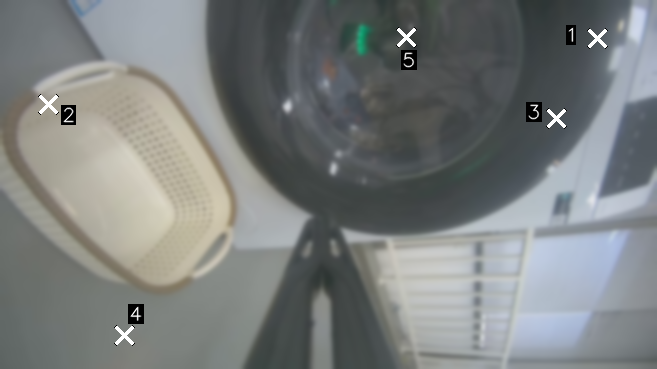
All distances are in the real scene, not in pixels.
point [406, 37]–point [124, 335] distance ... 58.4 centimeters
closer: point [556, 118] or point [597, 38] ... point [597, 38]
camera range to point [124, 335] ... 36.7 centimeters
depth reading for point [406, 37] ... 31.9 centimeters
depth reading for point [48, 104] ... 26.1 centimeters
